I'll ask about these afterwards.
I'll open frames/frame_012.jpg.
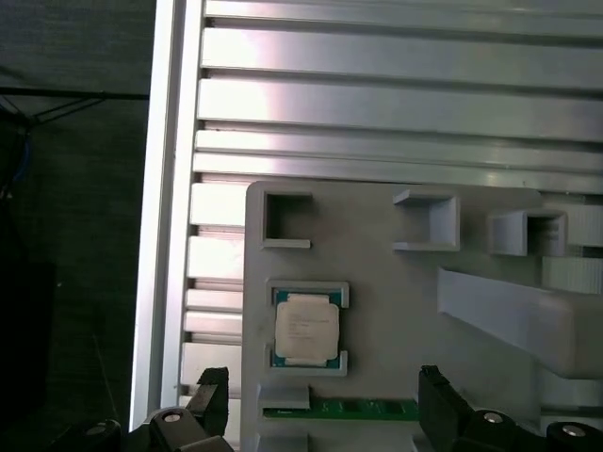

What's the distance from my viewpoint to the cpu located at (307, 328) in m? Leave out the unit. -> 0.255
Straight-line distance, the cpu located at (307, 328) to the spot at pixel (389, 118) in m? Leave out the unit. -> 0.166
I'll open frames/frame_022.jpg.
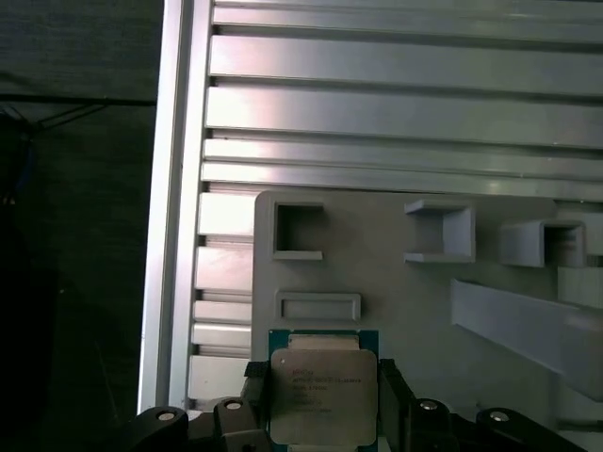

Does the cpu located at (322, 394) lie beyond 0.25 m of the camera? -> Nope.
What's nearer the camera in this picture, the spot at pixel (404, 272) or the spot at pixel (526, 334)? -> spot at pixel (526, 334)
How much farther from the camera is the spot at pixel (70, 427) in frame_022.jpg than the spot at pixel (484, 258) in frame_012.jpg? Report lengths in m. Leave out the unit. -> 0.836
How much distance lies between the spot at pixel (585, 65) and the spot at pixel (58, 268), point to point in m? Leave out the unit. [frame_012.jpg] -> 1.293
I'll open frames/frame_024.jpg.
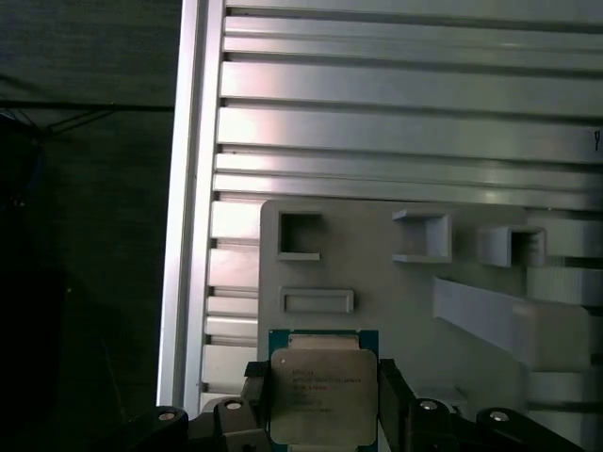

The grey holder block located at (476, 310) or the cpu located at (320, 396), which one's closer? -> cpu
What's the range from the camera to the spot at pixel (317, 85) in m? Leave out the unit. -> 0.316
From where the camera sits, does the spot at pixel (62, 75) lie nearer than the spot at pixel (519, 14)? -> Nope.
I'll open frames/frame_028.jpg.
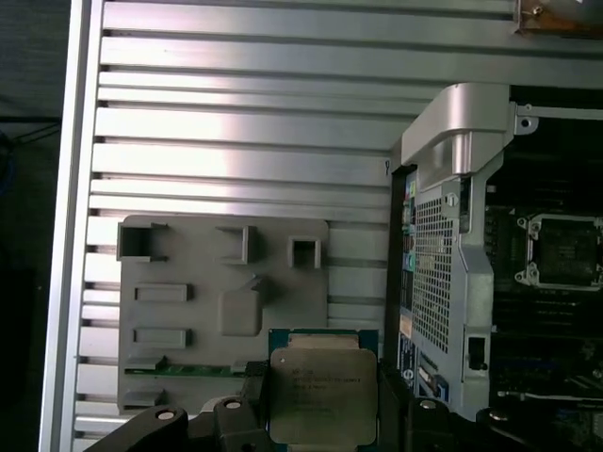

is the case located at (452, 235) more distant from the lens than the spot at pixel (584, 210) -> Nope.
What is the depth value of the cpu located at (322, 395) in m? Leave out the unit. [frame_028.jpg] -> 0.149
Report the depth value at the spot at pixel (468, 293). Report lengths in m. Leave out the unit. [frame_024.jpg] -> 0.243
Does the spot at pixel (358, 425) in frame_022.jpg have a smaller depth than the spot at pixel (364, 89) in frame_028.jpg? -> Yep.
